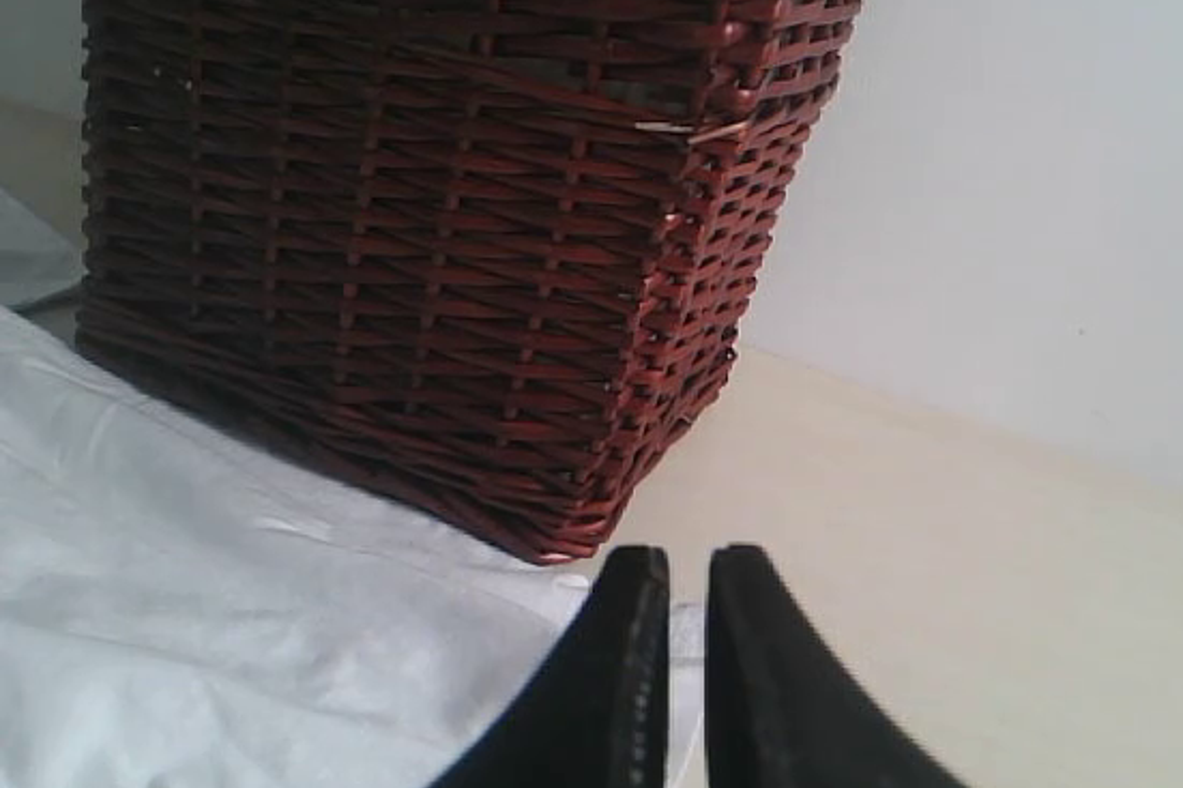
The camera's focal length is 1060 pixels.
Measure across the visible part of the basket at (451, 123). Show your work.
Physical size ≈ 31.4 cm
Edges: (89, 208), (778, 208)
Size in pixels = 778 − 89 = 689 px
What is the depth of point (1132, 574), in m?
0.565
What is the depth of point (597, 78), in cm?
37.1
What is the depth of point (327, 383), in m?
0.460
